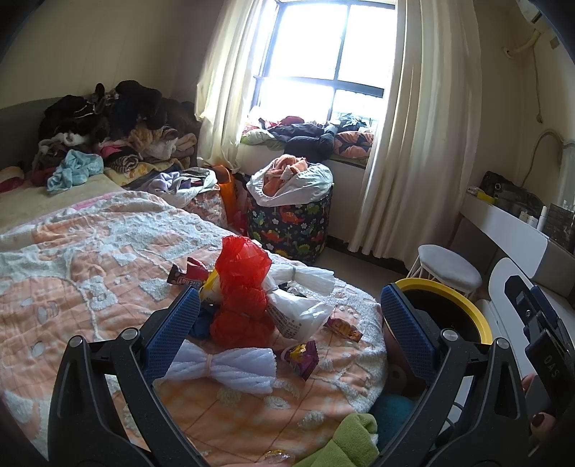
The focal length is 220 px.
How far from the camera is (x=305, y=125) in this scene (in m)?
1.55

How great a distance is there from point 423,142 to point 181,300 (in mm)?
1440

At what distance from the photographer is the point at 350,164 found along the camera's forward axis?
1.40 meters

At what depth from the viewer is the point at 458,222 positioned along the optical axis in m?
1.12

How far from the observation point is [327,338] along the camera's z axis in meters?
0.29

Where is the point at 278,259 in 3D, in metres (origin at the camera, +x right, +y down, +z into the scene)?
(-0.018, 0.066, 0.468)

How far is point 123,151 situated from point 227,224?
3.220 ft

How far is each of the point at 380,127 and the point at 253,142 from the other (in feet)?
3.25

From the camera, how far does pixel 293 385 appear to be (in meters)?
0.20

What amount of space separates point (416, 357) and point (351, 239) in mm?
1380

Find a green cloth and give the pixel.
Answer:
[345, 445]

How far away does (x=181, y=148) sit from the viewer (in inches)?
60.63

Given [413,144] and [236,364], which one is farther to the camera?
[413,144]

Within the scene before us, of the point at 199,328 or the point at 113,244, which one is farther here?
the point at 113,244

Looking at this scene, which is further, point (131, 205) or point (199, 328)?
point (131, 205)

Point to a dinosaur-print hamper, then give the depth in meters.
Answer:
(291,223), 1.218 meters

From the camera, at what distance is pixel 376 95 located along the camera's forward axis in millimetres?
1745

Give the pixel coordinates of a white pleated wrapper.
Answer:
(223,366)

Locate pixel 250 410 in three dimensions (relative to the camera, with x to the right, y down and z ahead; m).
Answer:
(-0.037, 0.185, 0.167)

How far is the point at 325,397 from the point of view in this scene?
20.0 cm

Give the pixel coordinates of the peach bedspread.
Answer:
[72,273]

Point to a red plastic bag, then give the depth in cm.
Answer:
(243,287), 24.6 cm
